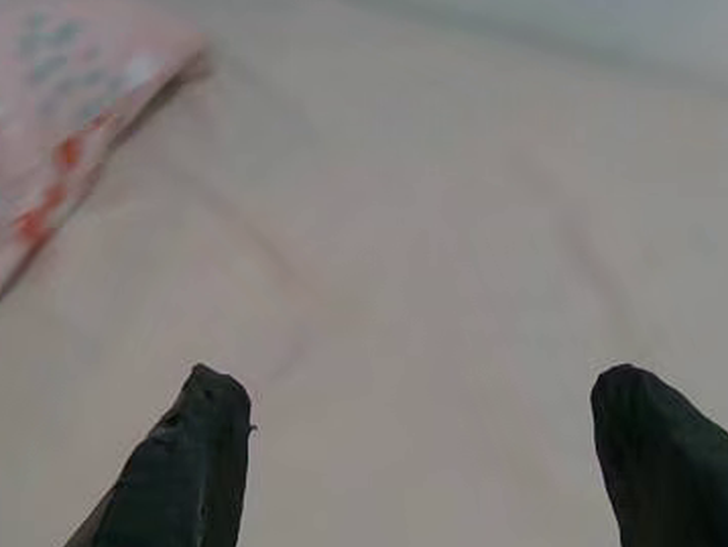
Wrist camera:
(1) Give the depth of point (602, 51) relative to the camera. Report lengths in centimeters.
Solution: 95.3 cm
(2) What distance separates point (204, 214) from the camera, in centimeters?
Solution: 67.8 cm
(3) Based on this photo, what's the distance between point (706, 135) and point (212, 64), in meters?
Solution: 0.498 m
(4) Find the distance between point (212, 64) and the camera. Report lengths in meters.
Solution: 0.844 m
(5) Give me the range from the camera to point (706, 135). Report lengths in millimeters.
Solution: 854 mm
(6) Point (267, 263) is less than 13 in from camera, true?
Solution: no
